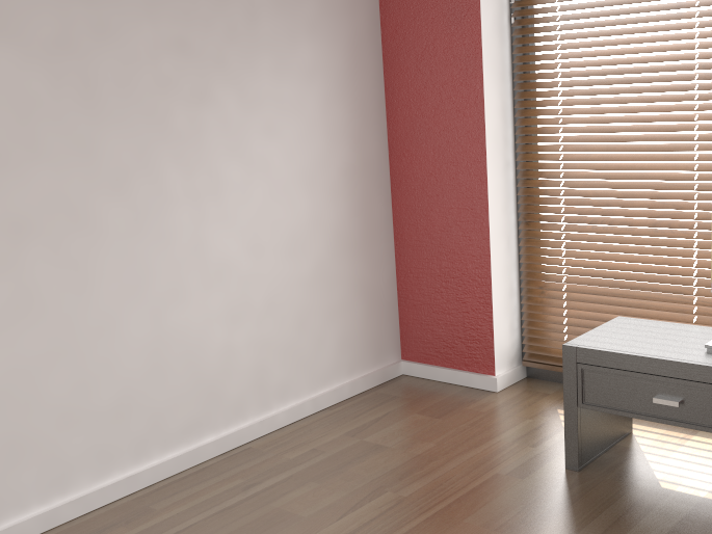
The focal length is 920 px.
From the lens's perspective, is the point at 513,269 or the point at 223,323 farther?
the point at 513,269

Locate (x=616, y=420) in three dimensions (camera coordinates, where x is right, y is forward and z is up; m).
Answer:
(0.90, 3.13, -0.53)

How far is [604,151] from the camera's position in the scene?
3.45 metres

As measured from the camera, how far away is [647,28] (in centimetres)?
327

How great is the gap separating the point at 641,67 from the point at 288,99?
1303 millimetres

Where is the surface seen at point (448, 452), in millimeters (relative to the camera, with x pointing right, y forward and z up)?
(323, 3192, -647)

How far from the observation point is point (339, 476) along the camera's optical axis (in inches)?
121

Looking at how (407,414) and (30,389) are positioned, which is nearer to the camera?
(30,389)

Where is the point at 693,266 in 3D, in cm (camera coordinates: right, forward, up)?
(123, 330, 0)

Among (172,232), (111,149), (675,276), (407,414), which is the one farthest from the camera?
(407,414)

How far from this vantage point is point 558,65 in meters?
3.59

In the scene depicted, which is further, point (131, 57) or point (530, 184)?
point (530, 184)

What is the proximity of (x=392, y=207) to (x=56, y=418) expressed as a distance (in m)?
1.71

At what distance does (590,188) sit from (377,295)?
1.00 m

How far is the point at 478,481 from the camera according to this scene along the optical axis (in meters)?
2.94

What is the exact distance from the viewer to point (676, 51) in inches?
129

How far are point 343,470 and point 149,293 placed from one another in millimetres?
878

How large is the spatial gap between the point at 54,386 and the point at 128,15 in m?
1.18

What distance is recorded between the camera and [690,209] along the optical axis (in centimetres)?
327

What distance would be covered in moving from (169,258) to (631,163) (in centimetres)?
171

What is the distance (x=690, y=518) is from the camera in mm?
2582

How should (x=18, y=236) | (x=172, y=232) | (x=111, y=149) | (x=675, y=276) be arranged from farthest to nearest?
1. (x=675, y=276)
2. (x=172, y=232)
3. (x=111, y=149)
4. (x=18, y=236)

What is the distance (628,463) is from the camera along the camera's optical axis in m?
2.98
